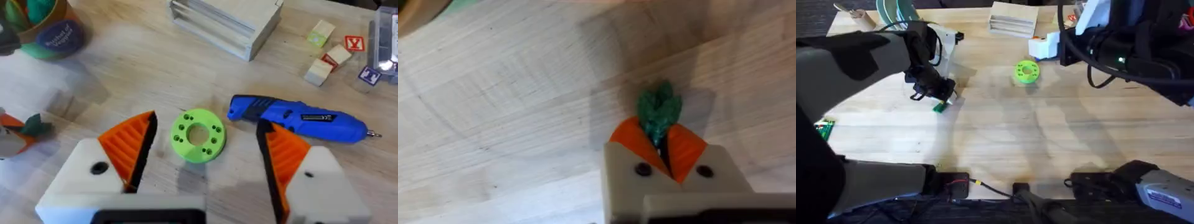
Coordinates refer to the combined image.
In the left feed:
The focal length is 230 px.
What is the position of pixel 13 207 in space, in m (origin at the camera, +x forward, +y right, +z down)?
(0.367, -0.304, 0.160)

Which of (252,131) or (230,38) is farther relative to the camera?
(230,38)

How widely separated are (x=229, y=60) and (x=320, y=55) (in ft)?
0.542

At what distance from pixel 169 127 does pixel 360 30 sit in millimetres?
399

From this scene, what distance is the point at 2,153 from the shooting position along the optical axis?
1.132 feet

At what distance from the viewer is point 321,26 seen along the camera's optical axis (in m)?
0.403

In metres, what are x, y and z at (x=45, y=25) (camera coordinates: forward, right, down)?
(0.376, -0.259, -0.137)

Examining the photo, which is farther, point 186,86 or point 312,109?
point 186,86

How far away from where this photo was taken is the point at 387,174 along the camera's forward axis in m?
0.339

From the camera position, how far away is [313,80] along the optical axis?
1.275 ft

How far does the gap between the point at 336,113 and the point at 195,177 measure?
0.757 ft

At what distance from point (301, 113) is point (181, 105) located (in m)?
0.196

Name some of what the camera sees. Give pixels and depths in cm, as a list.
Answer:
- small wooden block (353, 43): 38.5 cm
- bucket (48, 32): 38.6 cm
- screwdriver (299, 117): 33.3 cm

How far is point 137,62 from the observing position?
1.455 feet

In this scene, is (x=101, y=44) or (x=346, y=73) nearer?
(x=346, y=73)

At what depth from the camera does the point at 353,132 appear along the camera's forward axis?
1.052 ft

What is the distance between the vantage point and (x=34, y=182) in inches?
14.89

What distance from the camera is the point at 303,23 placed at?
442mm
